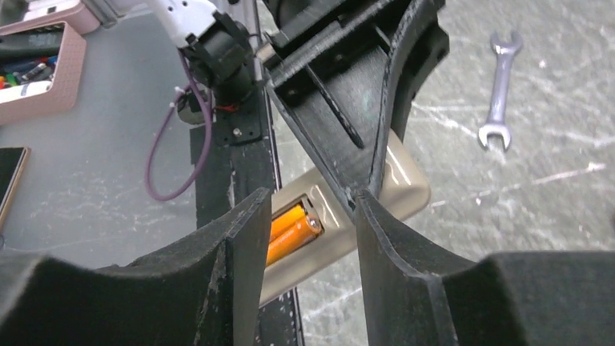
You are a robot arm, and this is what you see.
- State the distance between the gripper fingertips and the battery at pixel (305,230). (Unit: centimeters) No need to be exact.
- 3cm.
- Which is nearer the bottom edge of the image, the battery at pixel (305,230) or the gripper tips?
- The battery at pixel (305,230).
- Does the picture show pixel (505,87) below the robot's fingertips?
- No.
